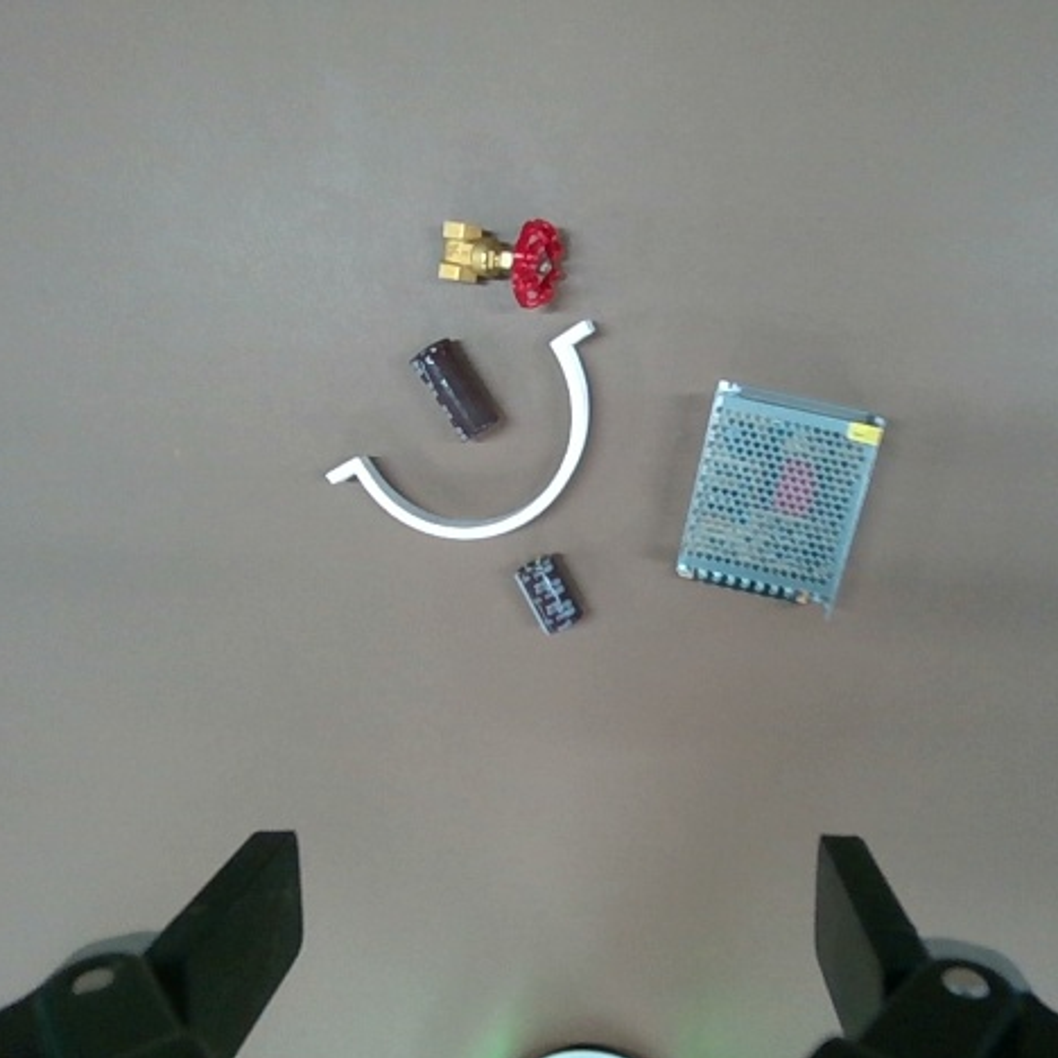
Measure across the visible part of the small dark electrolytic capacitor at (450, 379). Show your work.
Real span ≈ 6.2 cm
Endpoints: (428, 346), (485, 430)
Span in the image = √((485 − 428)² + (430 − 346)²) = 102 px
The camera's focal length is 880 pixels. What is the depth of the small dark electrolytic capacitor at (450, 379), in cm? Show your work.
Distance from the camera = focal length × real span ÷ span in the image = 880 × 6.2 ÷ 102 = 53.5 cm
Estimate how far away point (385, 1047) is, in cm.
71.5
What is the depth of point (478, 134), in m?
0.533
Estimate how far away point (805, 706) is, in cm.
60.9
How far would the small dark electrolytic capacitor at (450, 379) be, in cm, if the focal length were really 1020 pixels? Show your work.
Distance from the camera = focal length × real span ÷ span in the image = 1020 × 6.2 ÷ 102 = 62.0 cm
